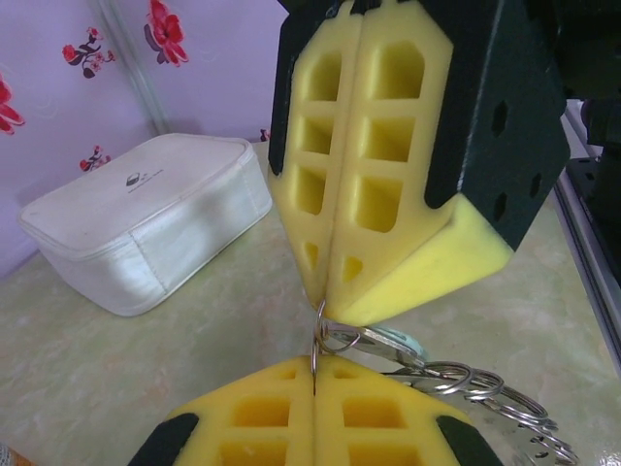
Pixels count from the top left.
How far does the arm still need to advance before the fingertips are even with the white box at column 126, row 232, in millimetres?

256 mm

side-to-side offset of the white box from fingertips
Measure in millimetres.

left by 188 mm

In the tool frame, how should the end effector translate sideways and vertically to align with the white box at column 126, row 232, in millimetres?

left by 188 mm, down by 111 mm

